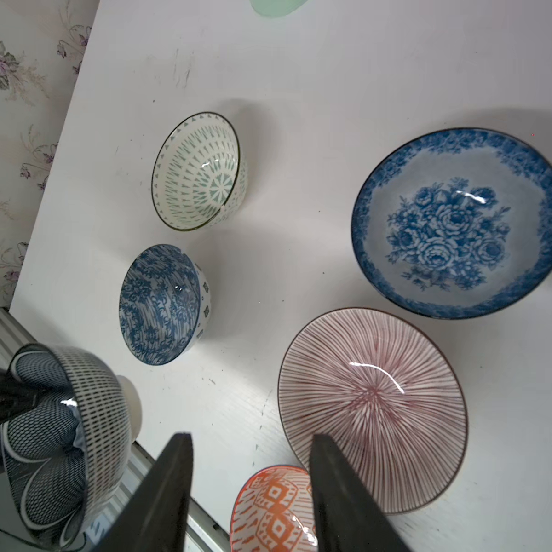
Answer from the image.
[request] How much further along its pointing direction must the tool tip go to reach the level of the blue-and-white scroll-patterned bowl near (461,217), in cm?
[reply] I'd say 16.6cm.
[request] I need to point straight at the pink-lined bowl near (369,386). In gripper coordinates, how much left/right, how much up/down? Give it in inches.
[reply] Go 3.7in to the right and 3.5in down.
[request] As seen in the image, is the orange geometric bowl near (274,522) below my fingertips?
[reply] Yes.
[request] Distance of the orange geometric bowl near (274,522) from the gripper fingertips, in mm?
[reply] Close to 228mm.
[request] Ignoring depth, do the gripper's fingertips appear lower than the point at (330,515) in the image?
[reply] No.
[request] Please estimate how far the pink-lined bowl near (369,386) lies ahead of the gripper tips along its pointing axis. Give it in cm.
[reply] Roughly 11.4cm ahead of the tips.
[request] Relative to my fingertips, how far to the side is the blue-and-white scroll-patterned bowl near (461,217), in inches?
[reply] Estimate: 6.4in to the right.
